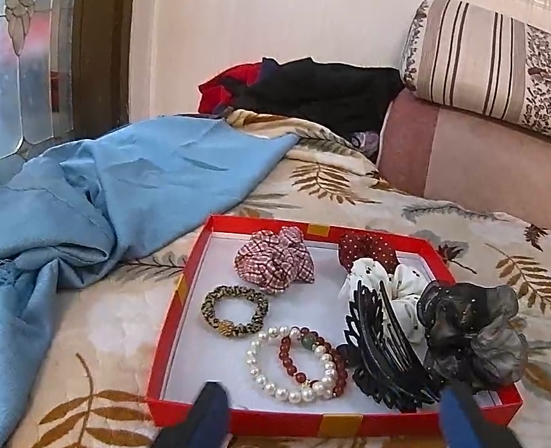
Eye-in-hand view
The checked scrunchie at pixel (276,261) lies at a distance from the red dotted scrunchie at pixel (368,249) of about 3.9 in.
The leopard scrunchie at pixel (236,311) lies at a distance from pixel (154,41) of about 46.4 in.
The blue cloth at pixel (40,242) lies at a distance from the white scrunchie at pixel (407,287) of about 13.6 in.
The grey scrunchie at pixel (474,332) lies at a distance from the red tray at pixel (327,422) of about 4.7 in.
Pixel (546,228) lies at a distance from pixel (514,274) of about 11.3 in.
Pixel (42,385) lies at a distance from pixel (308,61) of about 35.2 in.
